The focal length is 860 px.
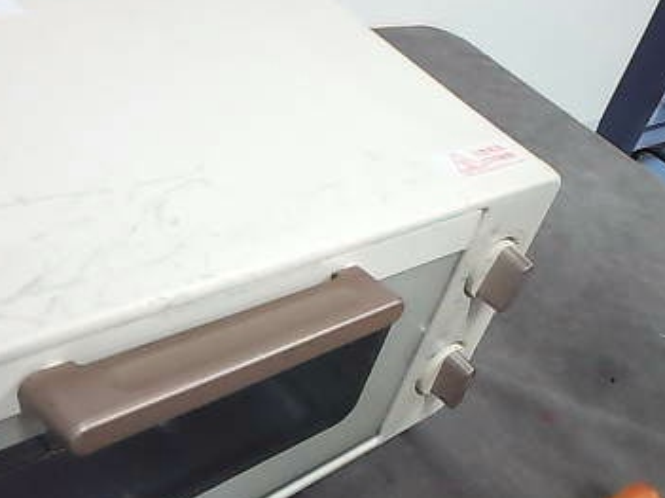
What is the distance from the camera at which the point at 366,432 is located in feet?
1.593

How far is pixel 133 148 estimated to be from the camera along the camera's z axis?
0.336 meters

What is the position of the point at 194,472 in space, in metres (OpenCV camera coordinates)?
(-0.062, 0.101, 0.394)

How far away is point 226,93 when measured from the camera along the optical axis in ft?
1.286

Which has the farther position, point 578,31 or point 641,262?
point 578,31

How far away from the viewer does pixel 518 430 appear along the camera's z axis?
0.580 metres

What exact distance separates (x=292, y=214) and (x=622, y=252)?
1.908 feet

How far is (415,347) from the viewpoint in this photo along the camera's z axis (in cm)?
44.9

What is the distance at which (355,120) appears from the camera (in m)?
0.408

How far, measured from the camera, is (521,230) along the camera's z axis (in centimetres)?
43.9

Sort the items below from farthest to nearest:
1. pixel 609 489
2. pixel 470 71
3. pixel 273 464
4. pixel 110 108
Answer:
pixel 470 71 → pixel 609 489 → pixel 273 464 → pixel 110 108

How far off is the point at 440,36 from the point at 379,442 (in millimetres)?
786

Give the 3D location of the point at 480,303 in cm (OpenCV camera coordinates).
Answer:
(8.1, 3.0, 46.6)

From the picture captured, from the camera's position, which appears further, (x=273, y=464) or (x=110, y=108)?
(x=273, y=464)

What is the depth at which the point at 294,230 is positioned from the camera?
324 millimetres

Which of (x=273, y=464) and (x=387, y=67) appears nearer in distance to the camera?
(x=273, y=464)

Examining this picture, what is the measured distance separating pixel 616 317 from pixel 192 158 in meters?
0.502

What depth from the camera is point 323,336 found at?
0.988ft

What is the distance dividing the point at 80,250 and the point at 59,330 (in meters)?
0.035

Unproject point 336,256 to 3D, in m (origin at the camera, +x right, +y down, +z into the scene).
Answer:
(0.001, 0.003, 0.329)

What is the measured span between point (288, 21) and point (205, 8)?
4.5 centimetres

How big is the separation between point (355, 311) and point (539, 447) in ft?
1.021

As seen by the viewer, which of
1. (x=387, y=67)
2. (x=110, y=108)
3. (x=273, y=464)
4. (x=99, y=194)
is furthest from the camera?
(x=387, y=67)
